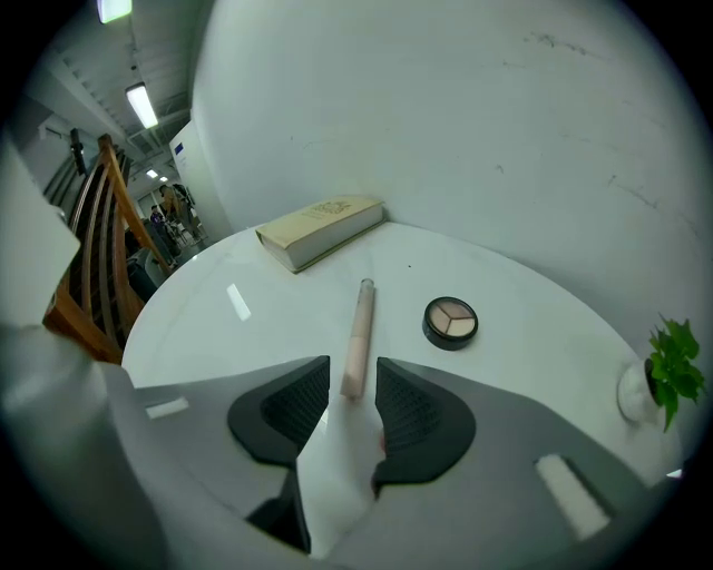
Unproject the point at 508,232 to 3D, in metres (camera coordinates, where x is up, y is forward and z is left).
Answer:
(0.074, 0.199, -0.227)

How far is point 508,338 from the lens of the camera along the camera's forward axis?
0.129m

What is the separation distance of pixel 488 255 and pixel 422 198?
0.478 feet

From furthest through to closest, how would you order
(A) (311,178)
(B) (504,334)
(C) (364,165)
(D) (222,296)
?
(A) (311,178)
(C) (364,165)
(D) (222,296)
(B) (504,334)

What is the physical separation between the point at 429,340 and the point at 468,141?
26.3 cm

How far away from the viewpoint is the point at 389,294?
0.638ft

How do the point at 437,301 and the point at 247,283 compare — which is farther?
the point at 247,283

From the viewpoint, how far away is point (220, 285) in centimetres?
25.1

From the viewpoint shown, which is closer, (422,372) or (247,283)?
(422,372)

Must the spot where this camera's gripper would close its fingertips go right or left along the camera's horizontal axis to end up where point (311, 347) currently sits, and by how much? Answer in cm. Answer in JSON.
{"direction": "left", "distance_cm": 3.7}

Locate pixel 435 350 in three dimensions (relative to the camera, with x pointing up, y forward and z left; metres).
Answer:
(-0.062, 0.138, -0.070)

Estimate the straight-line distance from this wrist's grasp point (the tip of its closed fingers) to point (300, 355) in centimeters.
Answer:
6.6

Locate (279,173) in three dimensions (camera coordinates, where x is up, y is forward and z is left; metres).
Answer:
(0.398, 0.528, 0.288)

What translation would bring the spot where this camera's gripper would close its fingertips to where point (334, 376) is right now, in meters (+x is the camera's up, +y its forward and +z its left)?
(-0.029, 0.025, 0.012)

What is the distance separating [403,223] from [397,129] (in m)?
0.173

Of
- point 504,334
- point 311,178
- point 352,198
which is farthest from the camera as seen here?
point 311,178

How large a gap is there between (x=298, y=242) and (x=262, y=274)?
0.092 m

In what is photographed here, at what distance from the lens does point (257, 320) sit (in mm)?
186

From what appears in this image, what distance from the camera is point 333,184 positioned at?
39.0cm

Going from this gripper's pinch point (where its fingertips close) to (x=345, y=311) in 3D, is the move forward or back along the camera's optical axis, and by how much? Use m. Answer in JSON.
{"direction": "forward", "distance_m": 0.078}

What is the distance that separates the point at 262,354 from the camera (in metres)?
0.152

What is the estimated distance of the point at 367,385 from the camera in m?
0.123

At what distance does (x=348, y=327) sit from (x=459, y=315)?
4.27 inches

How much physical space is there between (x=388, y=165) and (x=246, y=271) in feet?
1.055

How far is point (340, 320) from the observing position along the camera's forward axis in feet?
0.577

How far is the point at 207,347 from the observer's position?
159 millimetres

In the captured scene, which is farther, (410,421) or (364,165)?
(364,165)
